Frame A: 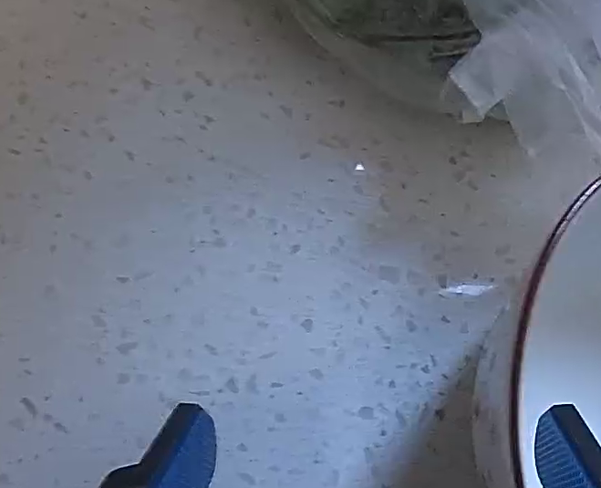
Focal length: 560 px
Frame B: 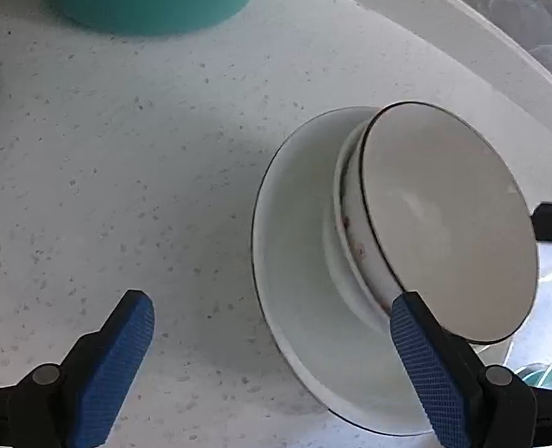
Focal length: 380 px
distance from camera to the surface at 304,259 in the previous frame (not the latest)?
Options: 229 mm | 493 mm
229 mm
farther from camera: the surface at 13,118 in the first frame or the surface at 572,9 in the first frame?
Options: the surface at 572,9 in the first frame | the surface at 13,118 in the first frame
the surface at 13,118 in the first frame
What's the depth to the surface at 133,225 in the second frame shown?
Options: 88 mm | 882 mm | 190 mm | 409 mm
190 mm
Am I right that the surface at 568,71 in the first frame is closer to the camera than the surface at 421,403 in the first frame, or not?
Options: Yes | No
Yes
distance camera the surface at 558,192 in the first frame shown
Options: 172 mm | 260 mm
260 mm
